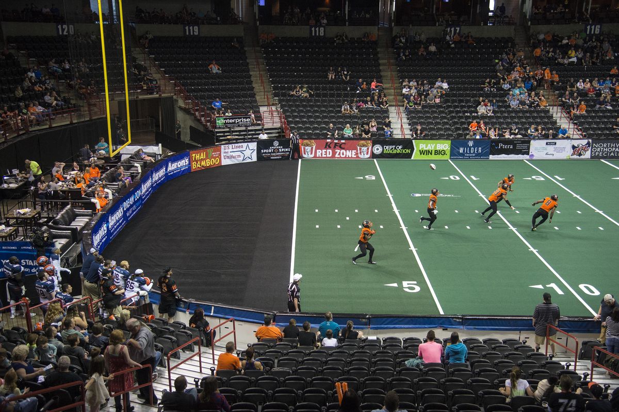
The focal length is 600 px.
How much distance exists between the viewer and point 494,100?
38688mm

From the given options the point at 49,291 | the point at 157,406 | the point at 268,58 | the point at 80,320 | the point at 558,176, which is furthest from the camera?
the point at 268,58

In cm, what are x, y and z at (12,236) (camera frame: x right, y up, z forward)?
(-858, -87, 1742)

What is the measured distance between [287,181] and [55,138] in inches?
413

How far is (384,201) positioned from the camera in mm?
25359

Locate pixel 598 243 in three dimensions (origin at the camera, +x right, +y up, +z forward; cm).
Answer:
(982, -127, 2050)

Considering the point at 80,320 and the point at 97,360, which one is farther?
the point at 80,320

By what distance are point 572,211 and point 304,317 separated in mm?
14993

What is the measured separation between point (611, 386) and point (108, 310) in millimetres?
10242

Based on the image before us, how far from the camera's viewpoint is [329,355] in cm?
1112

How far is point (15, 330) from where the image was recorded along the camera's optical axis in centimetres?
1152

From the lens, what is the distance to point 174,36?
41625mm

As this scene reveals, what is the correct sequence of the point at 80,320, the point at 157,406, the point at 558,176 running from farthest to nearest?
the point at 558,176 > the point at 80,320 > the point at 157,406

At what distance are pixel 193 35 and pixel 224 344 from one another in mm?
33419

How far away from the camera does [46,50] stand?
3406cm

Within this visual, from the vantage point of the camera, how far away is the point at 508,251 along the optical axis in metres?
19.9

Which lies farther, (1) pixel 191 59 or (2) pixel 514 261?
(1) pixel 191 59

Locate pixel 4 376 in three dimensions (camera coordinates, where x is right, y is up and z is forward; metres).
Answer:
(-4.02, -2.25, 7.96)

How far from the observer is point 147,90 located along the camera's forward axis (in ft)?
114

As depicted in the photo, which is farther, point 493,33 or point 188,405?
point 493,33

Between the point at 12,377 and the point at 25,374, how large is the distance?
0.70 metres

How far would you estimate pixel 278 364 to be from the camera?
34.3 ft

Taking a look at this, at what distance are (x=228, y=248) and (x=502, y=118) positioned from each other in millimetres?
23290
